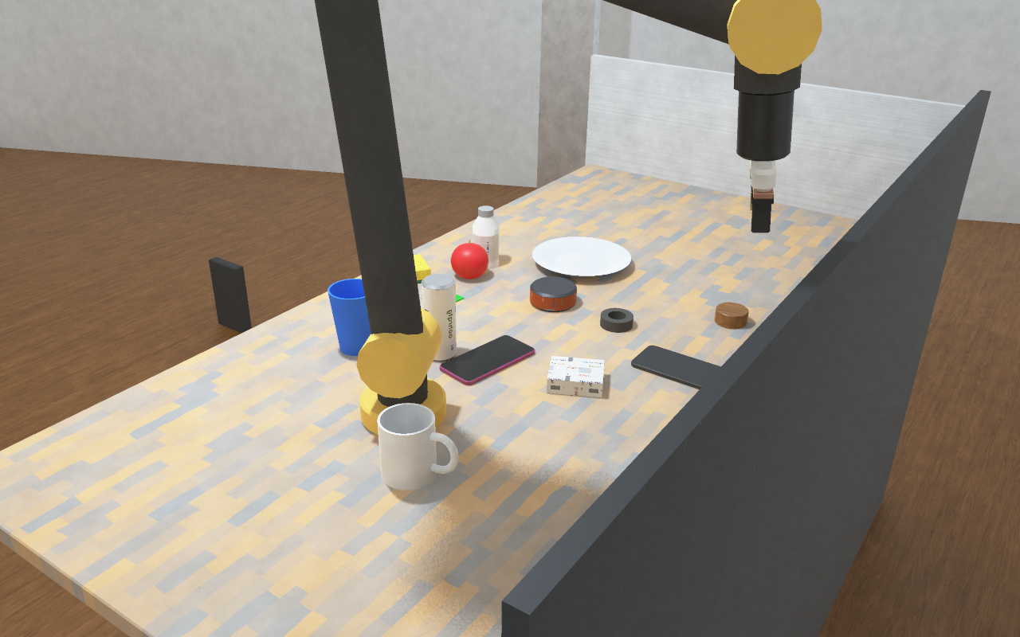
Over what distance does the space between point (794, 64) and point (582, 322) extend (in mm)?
700

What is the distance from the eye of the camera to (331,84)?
1.036m

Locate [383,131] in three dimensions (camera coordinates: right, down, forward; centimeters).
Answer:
(-15.2, -22.5, 105.5)

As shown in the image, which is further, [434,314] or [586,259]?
[586,259]

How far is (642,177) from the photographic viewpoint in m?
2.254

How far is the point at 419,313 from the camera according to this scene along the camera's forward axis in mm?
1182

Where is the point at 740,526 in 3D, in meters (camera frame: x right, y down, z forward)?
(0.245, 0.222, 0.932)

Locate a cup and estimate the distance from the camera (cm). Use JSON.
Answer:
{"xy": [350, 314], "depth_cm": 137.4}

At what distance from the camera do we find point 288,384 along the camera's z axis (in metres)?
1.337

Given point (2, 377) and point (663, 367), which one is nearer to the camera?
point (663, 367)

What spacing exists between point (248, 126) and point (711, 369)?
3.725m

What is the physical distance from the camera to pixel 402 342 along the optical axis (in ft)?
3.776

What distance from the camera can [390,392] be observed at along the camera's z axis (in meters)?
1.190

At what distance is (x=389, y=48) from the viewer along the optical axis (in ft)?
13.812

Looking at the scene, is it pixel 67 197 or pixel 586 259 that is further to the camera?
pixel 67 197

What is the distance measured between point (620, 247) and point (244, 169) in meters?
3.283

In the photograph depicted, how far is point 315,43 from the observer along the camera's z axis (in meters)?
4.266

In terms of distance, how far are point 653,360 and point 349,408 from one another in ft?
1.588
